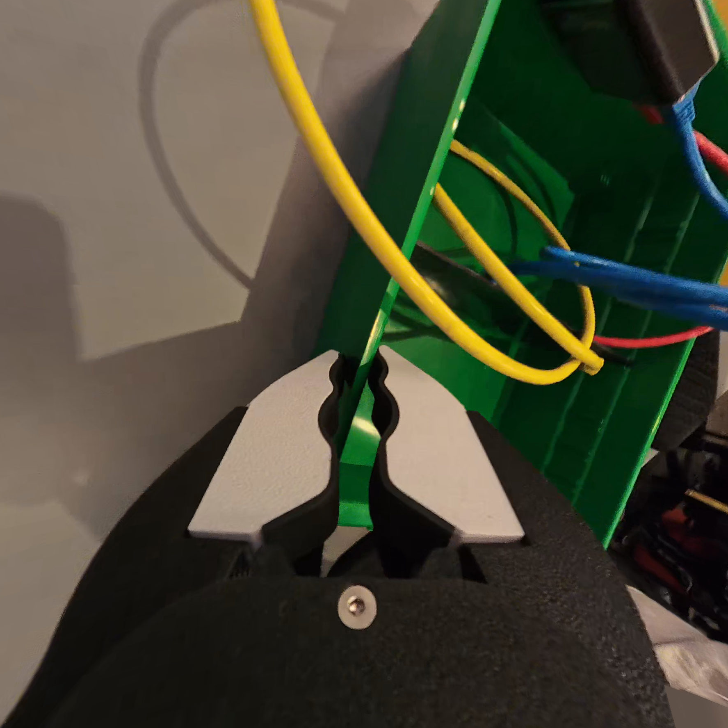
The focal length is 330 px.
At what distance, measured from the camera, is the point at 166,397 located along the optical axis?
0.182m

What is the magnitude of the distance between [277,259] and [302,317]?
3.6cm

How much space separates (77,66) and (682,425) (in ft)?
2.020

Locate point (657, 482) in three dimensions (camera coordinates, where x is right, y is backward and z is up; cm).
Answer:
(159.9, -179.8, -64.5)

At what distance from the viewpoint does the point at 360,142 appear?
0.201m

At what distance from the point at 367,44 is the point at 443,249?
120 millimetres

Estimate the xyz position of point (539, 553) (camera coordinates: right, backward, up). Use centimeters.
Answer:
(3.2, -6.0, -3.5)

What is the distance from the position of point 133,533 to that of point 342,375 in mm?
77

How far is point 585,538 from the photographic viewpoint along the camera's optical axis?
0.062 meters

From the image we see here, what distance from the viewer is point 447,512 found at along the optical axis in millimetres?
66

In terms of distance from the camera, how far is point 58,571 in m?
0.174

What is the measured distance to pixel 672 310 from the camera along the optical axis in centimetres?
13.1

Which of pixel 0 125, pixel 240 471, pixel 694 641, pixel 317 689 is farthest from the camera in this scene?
pixel 694 641

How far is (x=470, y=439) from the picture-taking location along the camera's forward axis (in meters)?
0.085

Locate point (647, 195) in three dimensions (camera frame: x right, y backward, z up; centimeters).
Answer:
(19.1, -22.8, 11.3)

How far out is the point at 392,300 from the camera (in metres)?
0.120

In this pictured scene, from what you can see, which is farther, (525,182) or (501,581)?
(525,182)

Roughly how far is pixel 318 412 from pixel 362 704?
61 mm

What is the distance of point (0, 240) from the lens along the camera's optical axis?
144mm

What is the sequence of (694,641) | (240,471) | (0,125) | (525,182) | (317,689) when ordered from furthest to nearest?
(694,641), (525,182), (0,125), (240,471), (317,689)

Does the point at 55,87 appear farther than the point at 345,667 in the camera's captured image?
Yes

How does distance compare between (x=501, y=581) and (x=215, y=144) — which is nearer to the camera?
(x=501, y=581)

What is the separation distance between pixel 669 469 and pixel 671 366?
7.045 feet
